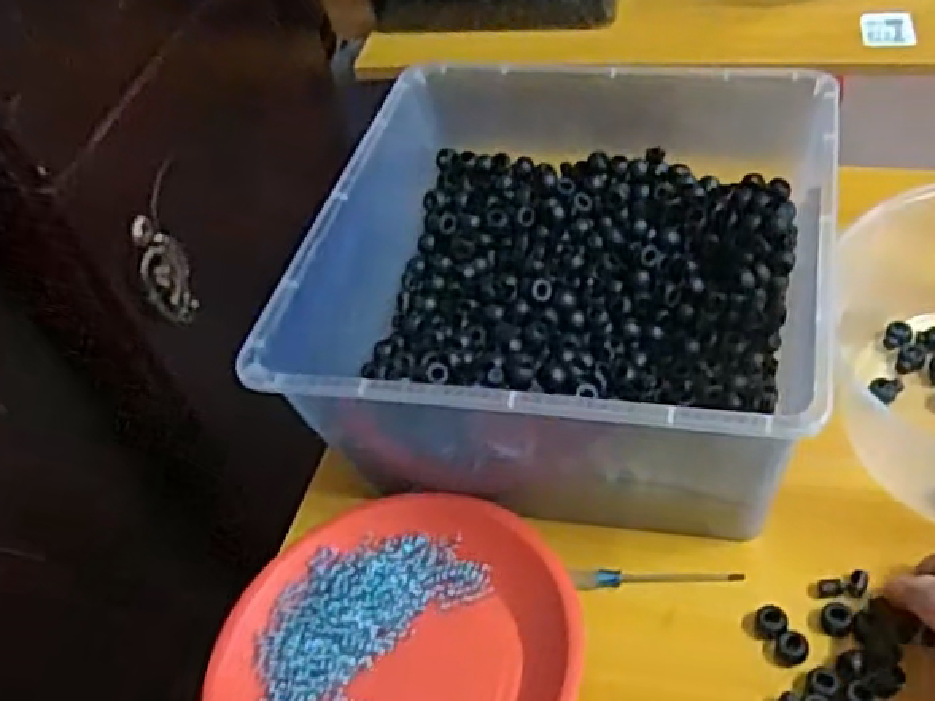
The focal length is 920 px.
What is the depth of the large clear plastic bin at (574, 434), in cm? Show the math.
Edges: (235, 358), (829, 358)
Physical size ≈ 38.5 cm
Apparent size = 829 − 235 = 594 px
Depth = focal length × physical size ÷ apparent size = 920 × 38.5 ÷ 594 = 59.6 cm
